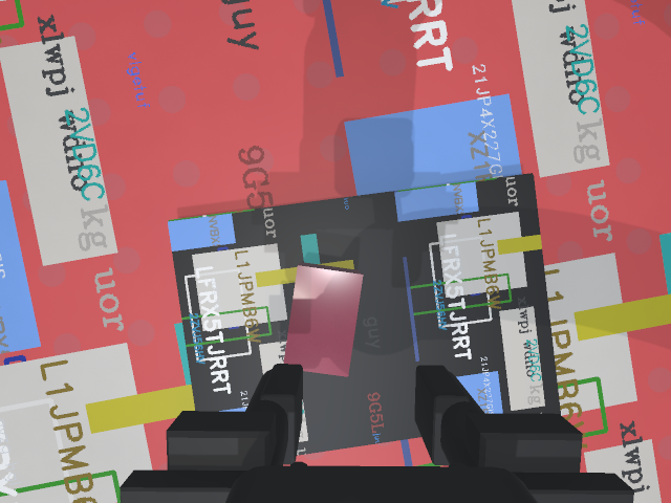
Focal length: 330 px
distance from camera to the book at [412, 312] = 18.6 cm
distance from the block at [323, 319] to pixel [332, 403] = 6.2 cm
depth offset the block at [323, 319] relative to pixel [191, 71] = -3.4 cm
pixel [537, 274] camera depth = 18.8 cm
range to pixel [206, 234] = 18.2 cm
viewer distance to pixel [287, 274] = 18.4 cm
